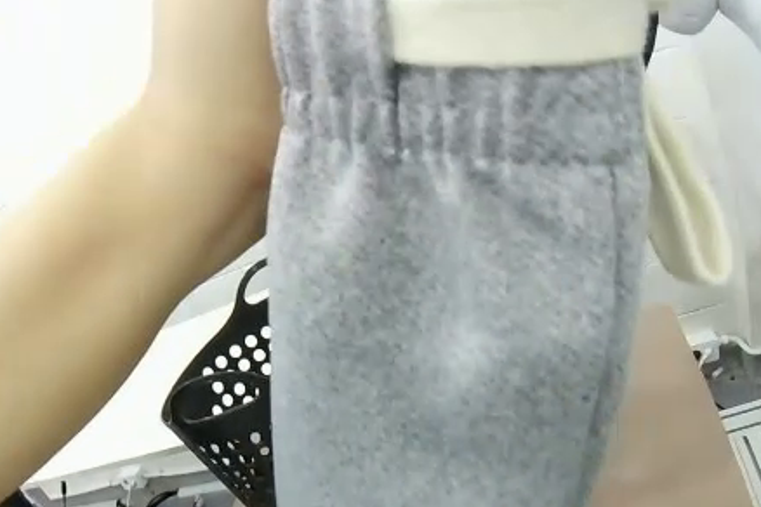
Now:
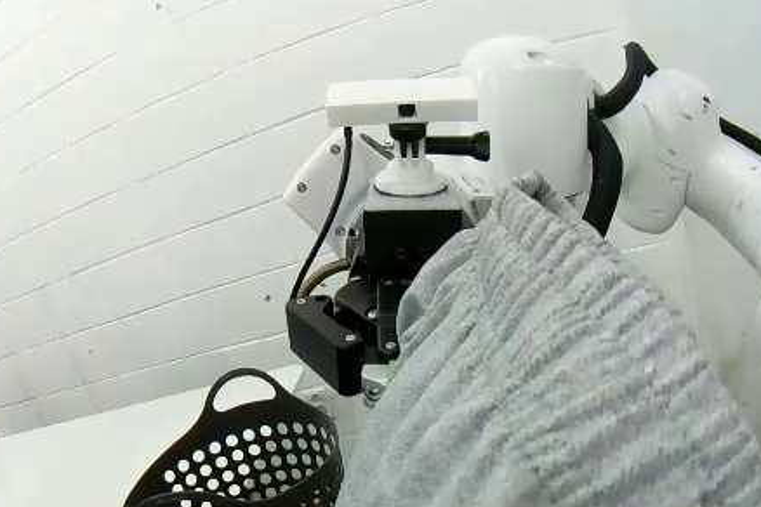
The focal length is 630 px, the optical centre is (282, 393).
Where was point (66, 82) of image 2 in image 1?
[68, 20]
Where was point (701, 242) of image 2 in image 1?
[728, 112]
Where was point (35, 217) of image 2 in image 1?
[56, 156]
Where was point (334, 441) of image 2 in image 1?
hidden
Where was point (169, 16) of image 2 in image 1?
out of view
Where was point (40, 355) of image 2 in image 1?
hidden
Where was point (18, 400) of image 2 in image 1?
hidden
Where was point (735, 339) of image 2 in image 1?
out of view
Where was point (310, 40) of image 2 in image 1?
out of view
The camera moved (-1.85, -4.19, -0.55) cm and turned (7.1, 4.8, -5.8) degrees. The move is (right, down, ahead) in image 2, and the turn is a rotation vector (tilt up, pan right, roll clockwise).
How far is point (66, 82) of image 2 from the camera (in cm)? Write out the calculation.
Match in image 1: (68, 20)
Lens distortion: too large to triangulate
Depth by eye ≈ 154.8 cm
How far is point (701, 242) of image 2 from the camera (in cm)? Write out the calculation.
Match in image 1: (728, 112)
Lens distortion: too large to triangulate
Depth by eye ≈ 135.3 cm
